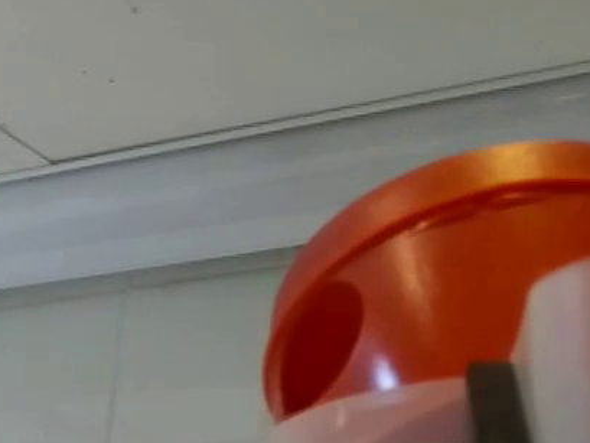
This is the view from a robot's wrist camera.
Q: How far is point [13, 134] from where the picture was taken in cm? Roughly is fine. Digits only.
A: 57
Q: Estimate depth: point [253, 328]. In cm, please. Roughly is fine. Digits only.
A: 63
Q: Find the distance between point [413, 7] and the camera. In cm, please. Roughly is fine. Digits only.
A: 44
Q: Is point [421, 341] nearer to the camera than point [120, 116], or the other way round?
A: point [421, 341]
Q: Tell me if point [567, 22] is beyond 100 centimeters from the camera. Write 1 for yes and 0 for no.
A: 0
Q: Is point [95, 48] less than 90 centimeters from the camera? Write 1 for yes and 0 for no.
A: 1
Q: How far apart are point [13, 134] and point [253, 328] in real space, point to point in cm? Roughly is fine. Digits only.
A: 17
